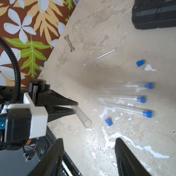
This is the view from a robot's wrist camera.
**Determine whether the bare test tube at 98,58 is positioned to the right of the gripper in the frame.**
yes

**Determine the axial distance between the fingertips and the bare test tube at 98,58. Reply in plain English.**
Moving straight along its axis, the tool tip reaches the level of the bare test tube at 98,58 after 36.3 cm.

